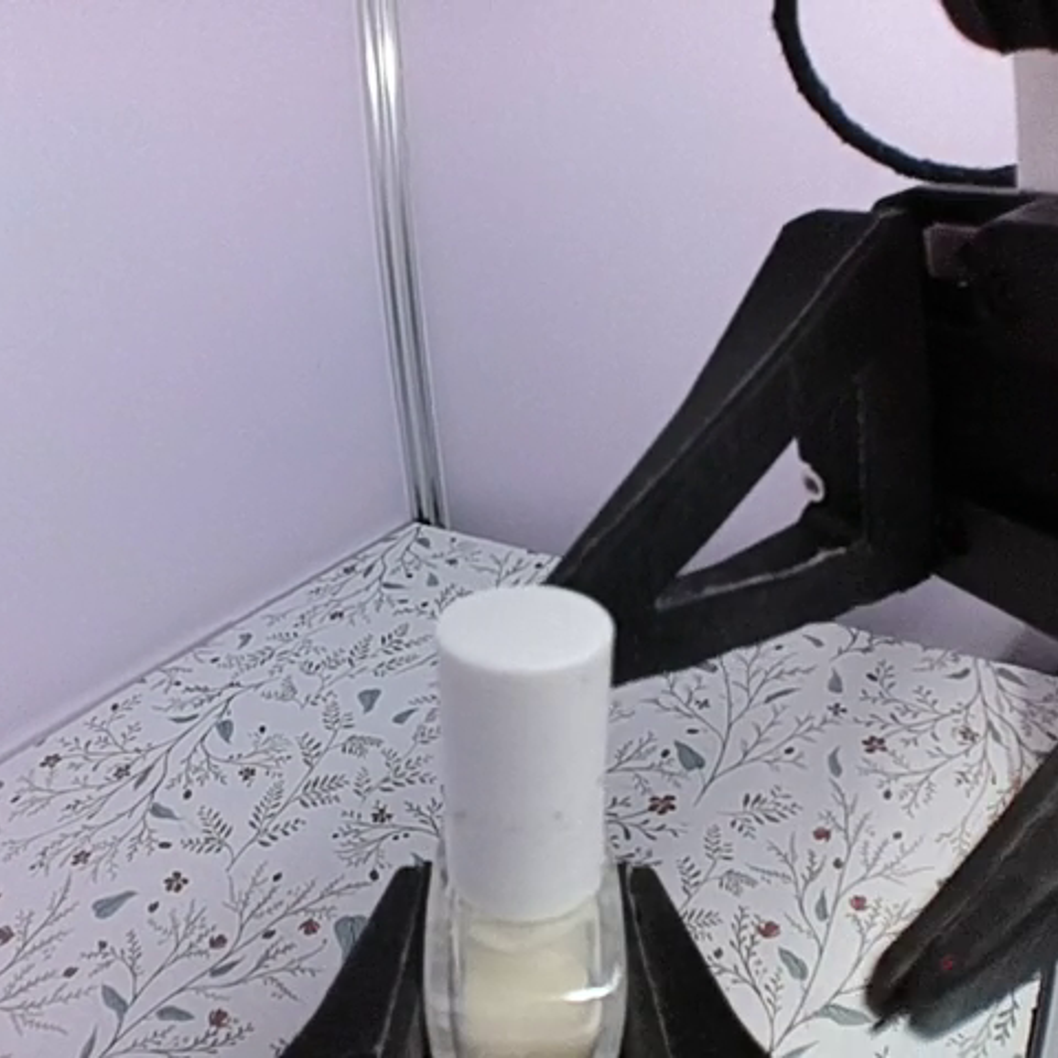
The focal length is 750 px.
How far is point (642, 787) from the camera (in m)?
0.467
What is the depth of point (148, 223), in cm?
57.2
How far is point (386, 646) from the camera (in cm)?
64.4
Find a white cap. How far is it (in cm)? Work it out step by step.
Location: (525, 651)
Edges: (441, 753), (605, 753)
Span in the image = 605 − 441 = 164 px
Real span ≈ 1.4 cm
Depth = focal length × real span ÷ span in the image = 750 × 1.4 ÷ 164 = 6.4 cm
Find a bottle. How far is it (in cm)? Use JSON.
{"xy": [525, 935], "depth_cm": 6.6}
